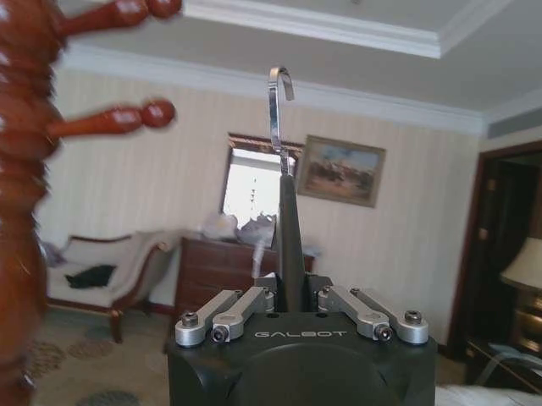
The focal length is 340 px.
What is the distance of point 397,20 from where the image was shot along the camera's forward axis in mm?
2225

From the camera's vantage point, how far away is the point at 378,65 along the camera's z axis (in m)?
2.672

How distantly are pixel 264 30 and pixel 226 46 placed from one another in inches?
19.69

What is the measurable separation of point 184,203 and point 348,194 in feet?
5.458

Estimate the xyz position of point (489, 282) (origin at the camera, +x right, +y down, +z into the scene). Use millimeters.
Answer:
(2060, 710, 3136)

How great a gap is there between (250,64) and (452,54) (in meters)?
1.653

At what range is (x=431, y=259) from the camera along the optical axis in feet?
11.245

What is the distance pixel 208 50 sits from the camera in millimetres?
2864

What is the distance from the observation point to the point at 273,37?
2.460m

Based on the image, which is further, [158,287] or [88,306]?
[158,287]

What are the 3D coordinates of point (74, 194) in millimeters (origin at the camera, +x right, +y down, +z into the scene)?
(-1990, -125, 3334)

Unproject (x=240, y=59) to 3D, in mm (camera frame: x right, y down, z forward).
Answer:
(-291, -1323, 2970)

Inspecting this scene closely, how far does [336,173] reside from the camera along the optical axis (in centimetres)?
337.5

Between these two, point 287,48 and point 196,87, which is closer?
point 287,48

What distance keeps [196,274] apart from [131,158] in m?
1.381

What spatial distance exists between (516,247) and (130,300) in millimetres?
3390

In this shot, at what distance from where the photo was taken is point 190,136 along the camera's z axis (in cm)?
334.2

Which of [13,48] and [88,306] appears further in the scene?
[88,306]

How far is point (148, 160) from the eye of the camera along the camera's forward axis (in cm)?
334.1

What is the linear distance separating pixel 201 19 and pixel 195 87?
3.342ft

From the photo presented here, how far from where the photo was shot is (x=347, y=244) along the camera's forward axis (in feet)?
11.187

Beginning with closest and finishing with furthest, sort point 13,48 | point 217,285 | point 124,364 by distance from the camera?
point 13,48 → point 124,364 → point 217,285

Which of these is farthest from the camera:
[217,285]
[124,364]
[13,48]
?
[217,285]
